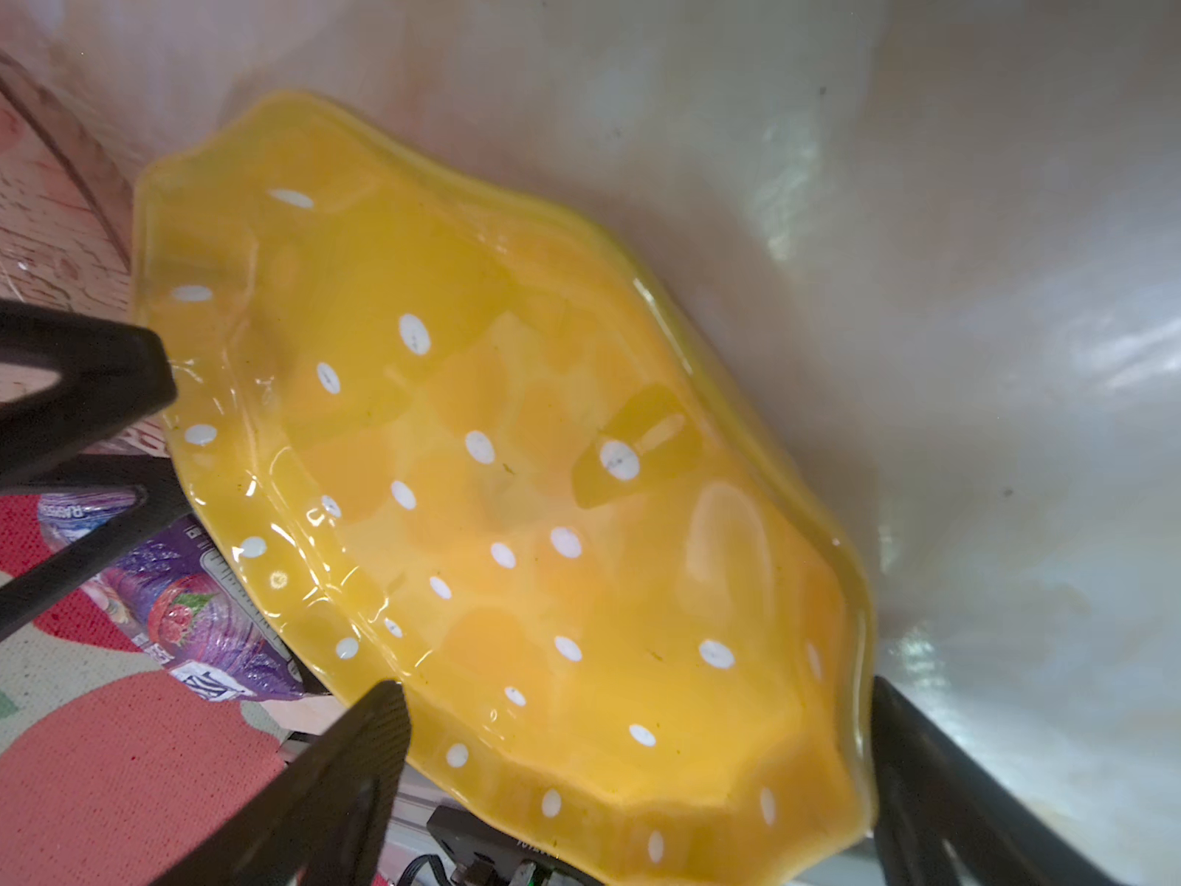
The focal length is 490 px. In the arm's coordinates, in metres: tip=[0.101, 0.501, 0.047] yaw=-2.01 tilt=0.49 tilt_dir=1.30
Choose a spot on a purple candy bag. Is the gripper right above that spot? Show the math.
Purple candy bag: at (193, 621)
Spot straight below the gripper: (658, 630)
Gap right in the image ≈ -0.213 m
Gap up in the image ≈ -0.095 m
Image right, in the arm's axes = (cos(yaw), sin(yaw)) = (cos(-2.01), sin(-2.01)) = (-0.425, -0.905)
Image up, in the arm's axes = (-sin(yaw), cos(yaw)) = (0.905, -0.425)
Move = gap right × image right + gap up × image up = -0.213 × (-0.425, -0.905) + (-0.095) × (0.905, -0.425) = (0.005, 0.233) m
Goal = tip + move = (0.101, 0.501) + (0.005, 0.233) = (0.106, 0.734) m
Length of the move = √(0.005² + 0.233²) = 0.233 m
Lined up (within 0.02 m)? 0.233 ≥ 0.02, so no
